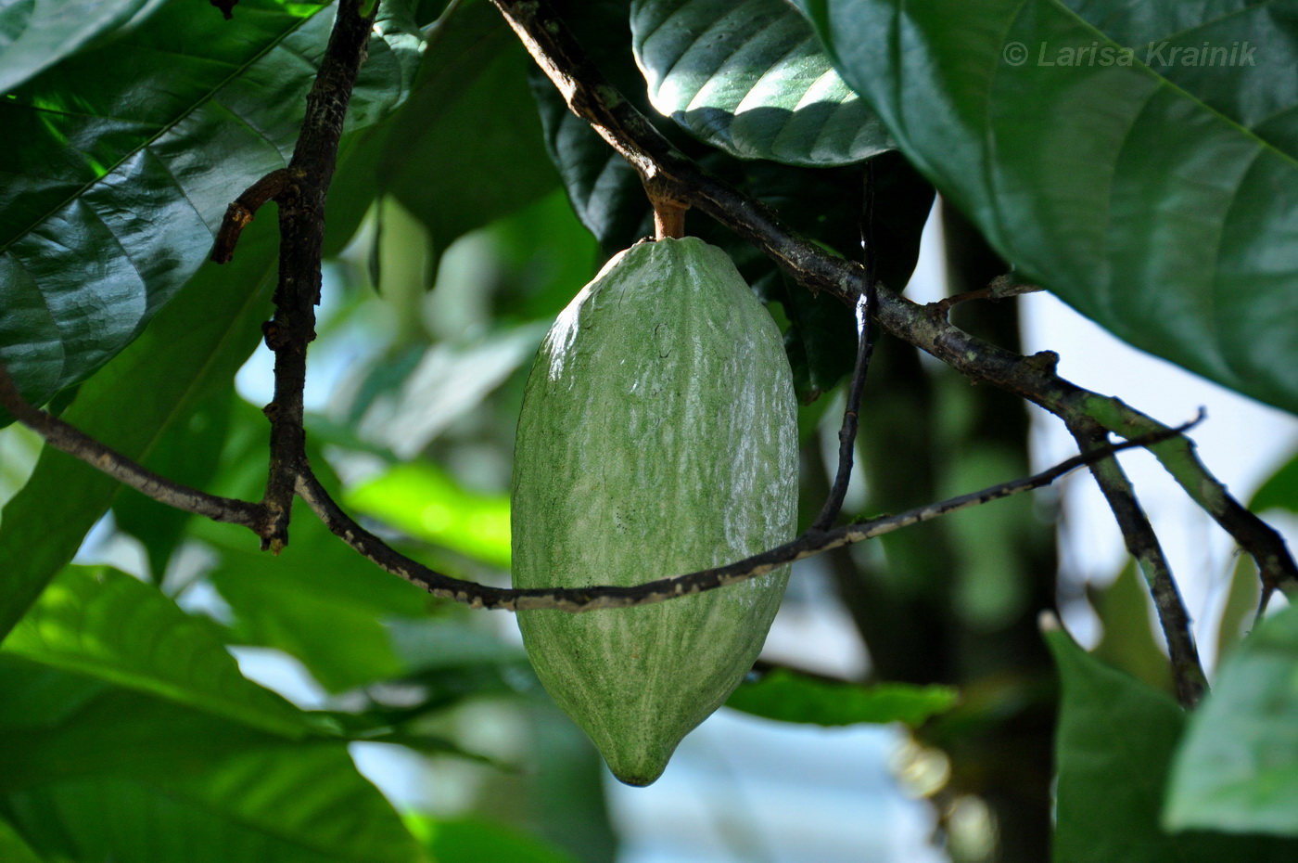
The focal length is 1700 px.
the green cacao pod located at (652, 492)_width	8.6 centimeters.
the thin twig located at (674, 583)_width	0.6 centimeters.
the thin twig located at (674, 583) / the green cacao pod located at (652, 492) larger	The thin twig.
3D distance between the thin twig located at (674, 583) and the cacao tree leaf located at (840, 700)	36.6 centimeters.
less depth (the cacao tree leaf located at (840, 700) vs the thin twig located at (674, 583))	The thin twig.
